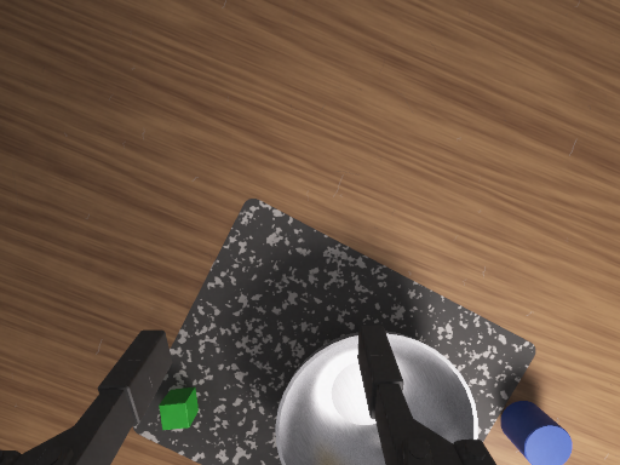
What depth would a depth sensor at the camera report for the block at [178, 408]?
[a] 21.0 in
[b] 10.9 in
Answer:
[b] 10.9 in
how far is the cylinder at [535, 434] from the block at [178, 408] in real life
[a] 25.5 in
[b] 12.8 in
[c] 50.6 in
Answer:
[b] 12.8 in
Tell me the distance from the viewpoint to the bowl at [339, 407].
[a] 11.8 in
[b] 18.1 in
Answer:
[a] 11.8 in
